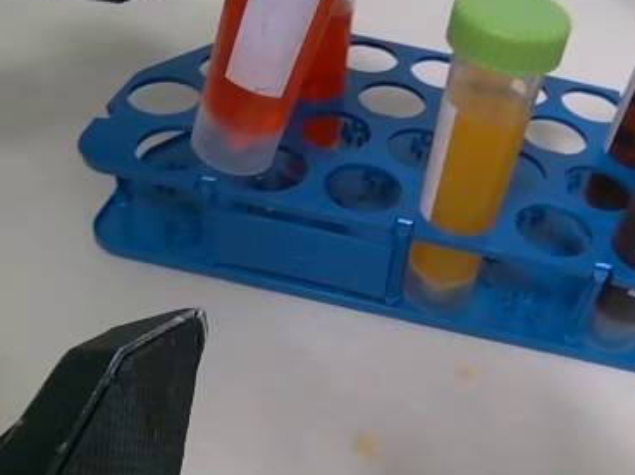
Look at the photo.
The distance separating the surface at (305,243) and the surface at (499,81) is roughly 0.091m.
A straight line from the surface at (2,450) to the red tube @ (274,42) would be 0.153m long.
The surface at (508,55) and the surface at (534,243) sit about 0.081m from each other.
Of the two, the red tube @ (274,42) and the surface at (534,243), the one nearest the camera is the red tube @ (274,42).
